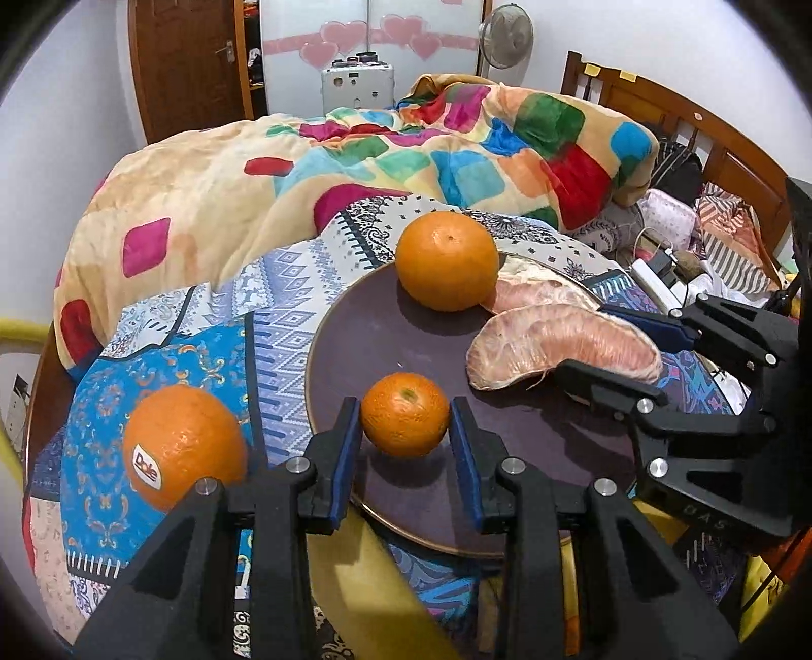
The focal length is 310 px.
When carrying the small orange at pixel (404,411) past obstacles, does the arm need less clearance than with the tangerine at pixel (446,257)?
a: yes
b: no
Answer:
a
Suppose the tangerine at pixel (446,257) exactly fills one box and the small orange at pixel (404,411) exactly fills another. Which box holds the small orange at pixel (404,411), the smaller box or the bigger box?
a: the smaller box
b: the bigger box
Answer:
a
